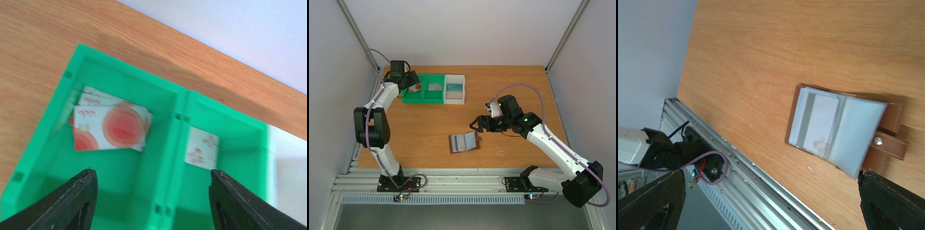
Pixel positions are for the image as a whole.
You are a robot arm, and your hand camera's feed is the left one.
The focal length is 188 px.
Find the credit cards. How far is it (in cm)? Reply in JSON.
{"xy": [109, 128], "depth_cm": 23.4}
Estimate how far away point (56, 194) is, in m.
0.07
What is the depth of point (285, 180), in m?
0.30
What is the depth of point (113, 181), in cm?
22.7
